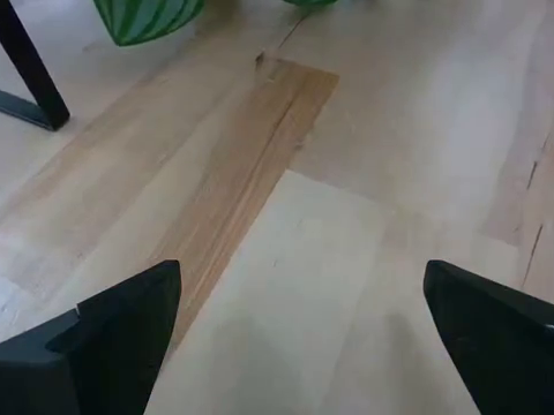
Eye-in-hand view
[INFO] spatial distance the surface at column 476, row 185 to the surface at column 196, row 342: 123 mm
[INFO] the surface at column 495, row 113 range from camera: 178 mm
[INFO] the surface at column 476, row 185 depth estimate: 153 mm
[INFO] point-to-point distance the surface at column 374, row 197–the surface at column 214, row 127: 78 mm
